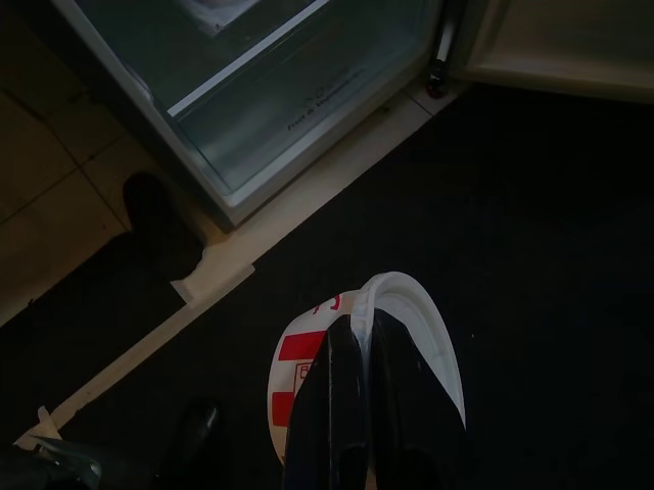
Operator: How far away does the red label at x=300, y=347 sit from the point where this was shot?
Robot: 13.0 cm
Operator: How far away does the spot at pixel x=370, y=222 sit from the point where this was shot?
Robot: 60.6 cm
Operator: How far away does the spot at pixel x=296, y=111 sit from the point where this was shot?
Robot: 55.1 cm
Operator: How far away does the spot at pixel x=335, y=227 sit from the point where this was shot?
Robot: 60.9 cm
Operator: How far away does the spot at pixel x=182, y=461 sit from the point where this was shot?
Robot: 50.9 cm
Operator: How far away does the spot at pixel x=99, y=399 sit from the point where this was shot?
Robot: 54.8 cm
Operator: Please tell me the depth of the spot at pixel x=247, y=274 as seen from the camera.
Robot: 59.8 cm
